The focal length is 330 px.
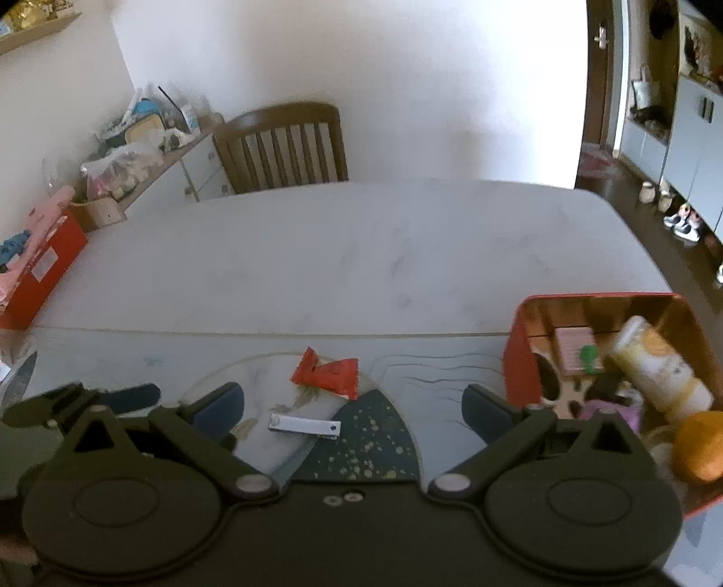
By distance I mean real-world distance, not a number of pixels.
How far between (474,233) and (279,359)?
0.261 meters

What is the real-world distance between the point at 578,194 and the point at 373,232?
324 mm

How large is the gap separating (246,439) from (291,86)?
1054mm

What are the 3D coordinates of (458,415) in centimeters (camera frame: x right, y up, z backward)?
(7.9, -8.0, -23.7)

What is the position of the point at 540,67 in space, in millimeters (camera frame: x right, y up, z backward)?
(580, 753, -722)

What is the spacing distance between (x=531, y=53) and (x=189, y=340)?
1145mm

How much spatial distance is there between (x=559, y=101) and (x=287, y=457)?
120.6cm

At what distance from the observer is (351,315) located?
32.0 cm

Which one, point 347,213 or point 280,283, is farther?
point 347,213

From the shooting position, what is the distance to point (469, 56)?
75.5 cm

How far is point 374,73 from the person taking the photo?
0.847 m

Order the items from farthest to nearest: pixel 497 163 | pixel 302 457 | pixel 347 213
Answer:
pixel 497 163
pixel 347 213
pixel 302 457

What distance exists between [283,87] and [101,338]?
93.9 cm

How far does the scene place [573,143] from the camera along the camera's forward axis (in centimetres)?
88.4

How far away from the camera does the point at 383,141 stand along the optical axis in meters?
1.027

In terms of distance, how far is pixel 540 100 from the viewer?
2.646 feet

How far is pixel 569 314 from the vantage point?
232mm

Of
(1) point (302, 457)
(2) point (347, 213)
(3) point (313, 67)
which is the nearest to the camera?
(1) point (302, 457)

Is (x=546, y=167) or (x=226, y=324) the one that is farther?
(x=546, y=167)

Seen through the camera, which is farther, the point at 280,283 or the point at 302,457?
the point at 280,283

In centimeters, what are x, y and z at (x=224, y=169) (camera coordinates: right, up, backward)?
(-45.0, 49.0, -104.3)

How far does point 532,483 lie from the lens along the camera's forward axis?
5.2cm

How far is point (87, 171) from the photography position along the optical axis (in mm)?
545
